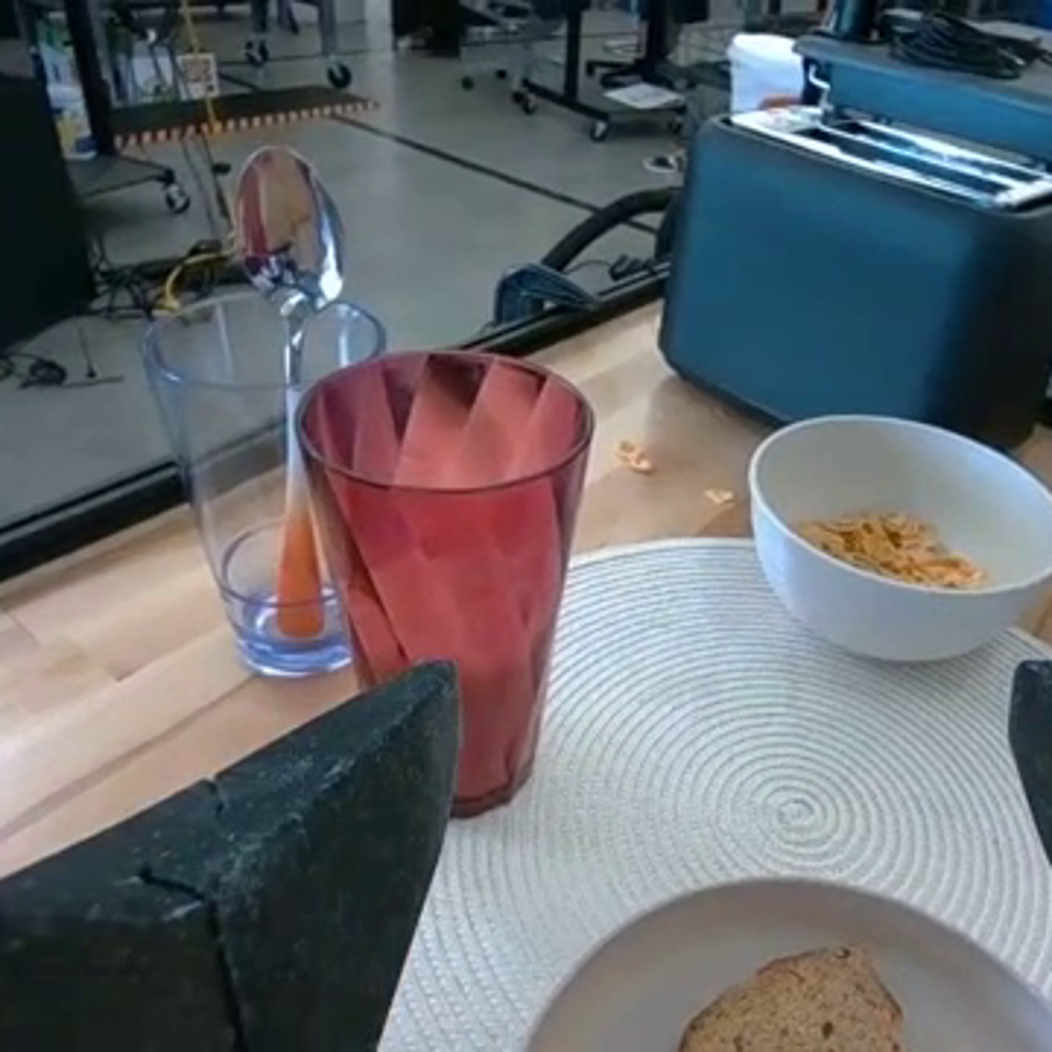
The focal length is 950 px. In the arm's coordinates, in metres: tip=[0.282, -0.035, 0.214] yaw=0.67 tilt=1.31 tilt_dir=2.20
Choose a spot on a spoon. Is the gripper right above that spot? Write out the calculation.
Spoon: pixel (281, 235)
Spot straight below the gripper: below the image
Offset right in the image ≈ -0.141 m
Offset up in the image ≈ 0.267 m
Image right, in the arm's axes = (cos(yaw), sin(yaw)) = (cos(0.67), sin(0.67)) = (0.784, 0.621)
Image up, in the arm's axes = (-sin(yaw), cos(yaw)) = (-0.621, 0.784)
Move = offset right × image right + offset up × image up = -0.141 × (0.784, 0.621) + 0.267 × (-0.621, 0.784) = (-0.276, 0.122) m
Target = tip + move = (0.282, -0.035) + (-0.276, 0.122) = (0.006, 0.087) m
Distance to move = √((-0.276)² + 0.122²) = 0.302 m
Lined up (within 0.02 m)? 0.302 ≥ 0.02, so no
